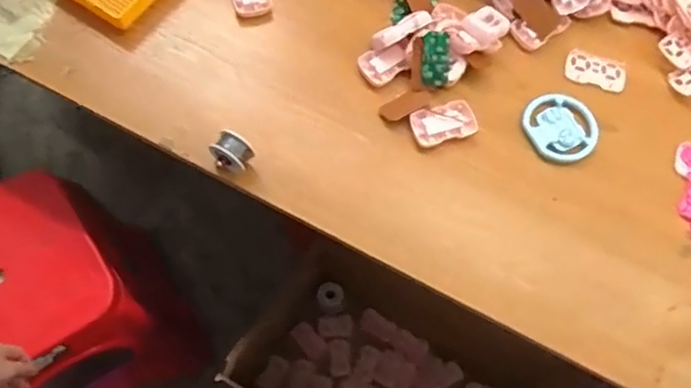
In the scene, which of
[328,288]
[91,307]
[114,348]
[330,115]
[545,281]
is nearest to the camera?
[545,281]

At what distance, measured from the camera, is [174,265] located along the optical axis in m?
1.640

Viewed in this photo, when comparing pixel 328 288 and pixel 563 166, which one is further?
pixel 328 288

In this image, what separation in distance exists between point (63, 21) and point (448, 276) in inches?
25.97

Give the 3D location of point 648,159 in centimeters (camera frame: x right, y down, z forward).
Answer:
(42.6, -4.8, 84.0)

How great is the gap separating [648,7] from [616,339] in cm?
51.5

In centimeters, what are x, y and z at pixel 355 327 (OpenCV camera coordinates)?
(2.4, 31.2, 139.3)

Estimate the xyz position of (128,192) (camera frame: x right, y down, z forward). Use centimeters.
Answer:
(-57.4, -0.3, 157.7)

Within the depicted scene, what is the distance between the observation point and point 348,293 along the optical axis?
140.2cm

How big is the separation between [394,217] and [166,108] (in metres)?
0.352

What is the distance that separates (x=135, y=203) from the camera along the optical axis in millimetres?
1555

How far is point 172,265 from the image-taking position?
5.383 feet

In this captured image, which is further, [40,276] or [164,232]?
[164,232]

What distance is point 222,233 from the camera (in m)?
1.608

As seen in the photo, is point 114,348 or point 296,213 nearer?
point 296,213

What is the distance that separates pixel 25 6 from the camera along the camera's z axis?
86.4cm

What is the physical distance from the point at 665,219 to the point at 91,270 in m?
0.872

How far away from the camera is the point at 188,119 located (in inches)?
32.63

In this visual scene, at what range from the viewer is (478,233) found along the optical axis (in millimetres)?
790

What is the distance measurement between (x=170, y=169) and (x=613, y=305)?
1.136 meters

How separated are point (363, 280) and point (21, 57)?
844 mm

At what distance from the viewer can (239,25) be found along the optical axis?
892mm

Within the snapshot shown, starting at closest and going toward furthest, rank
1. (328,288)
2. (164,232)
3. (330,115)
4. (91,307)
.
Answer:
1. (330,115)
2. (91,307)
3. (328,288)
4. (164,232)
